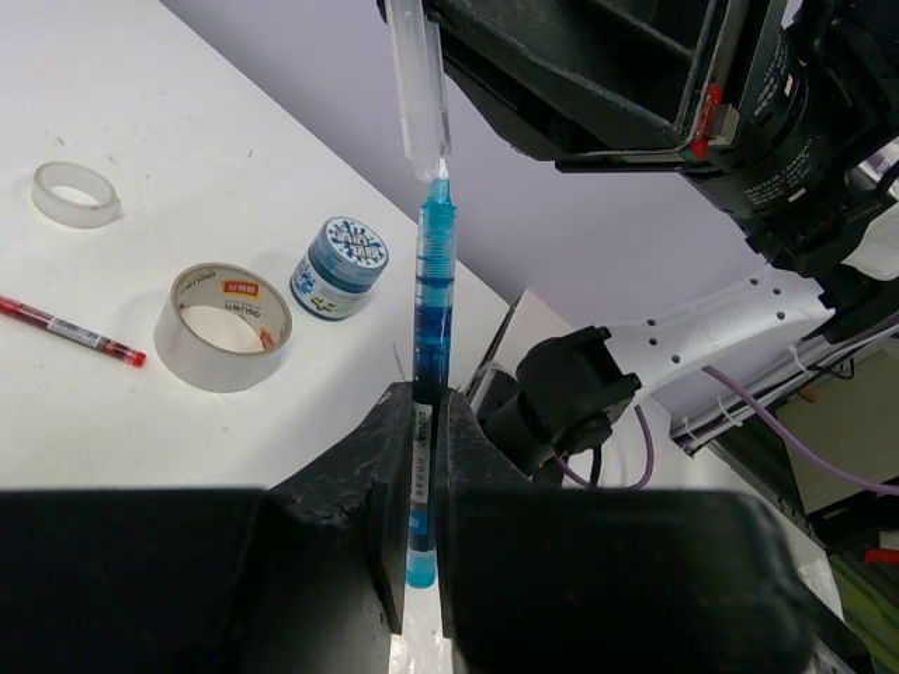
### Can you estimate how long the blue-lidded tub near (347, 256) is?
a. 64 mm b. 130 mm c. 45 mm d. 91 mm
d.

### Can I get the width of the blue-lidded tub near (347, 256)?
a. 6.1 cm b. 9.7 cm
a.

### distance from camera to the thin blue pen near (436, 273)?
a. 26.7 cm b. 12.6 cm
b.

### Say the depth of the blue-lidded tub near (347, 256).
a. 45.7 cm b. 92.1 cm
a.

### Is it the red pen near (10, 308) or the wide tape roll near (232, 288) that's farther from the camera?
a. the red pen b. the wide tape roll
b.

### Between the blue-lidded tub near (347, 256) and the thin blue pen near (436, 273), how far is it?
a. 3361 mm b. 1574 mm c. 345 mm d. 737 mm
c.

